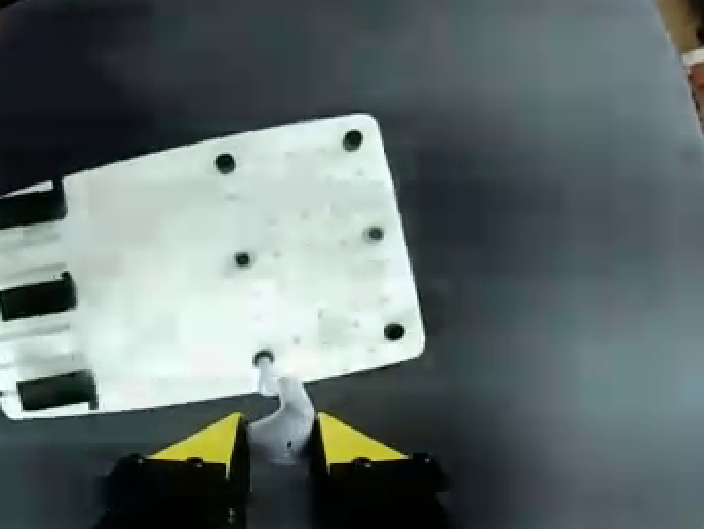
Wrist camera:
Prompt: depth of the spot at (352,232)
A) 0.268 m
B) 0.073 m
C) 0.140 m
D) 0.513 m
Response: A

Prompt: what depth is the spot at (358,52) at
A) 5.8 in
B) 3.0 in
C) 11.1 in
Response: C

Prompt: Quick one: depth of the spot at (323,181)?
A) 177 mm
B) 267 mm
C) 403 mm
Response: B

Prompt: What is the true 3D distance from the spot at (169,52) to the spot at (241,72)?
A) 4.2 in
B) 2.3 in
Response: B

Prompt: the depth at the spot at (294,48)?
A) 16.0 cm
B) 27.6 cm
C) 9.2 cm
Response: B

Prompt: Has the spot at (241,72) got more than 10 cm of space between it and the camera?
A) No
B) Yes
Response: B

